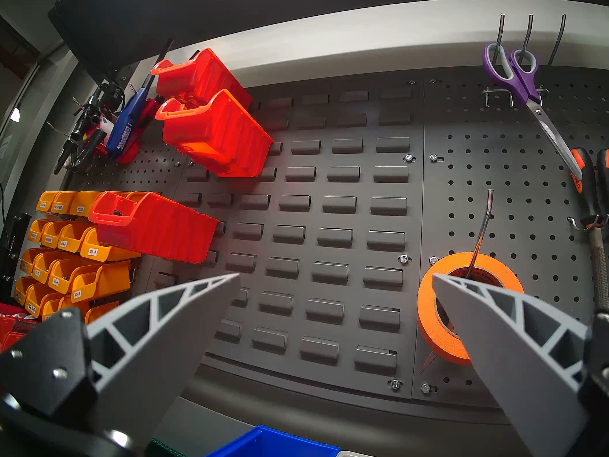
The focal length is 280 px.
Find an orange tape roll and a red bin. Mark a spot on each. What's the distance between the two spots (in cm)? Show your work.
Orange tape roll: pixel (489, 271), depth ~ 29.6 cm
Red bin: pixel (154, 225), depth ~ 34.6 cm
Difference across the image ~ 40.6 cm
Depth difference = 34.6 - 29.6 = 5.0 cm
Straight-line distance = sqrt(difference across the image**2 + depth difference**2) = sqrt(40.6**2 + 5.0**2) = 40.9 cm
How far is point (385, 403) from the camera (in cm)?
31.2
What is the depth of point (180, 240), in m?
0.391
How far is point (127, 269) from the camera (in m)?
0.464
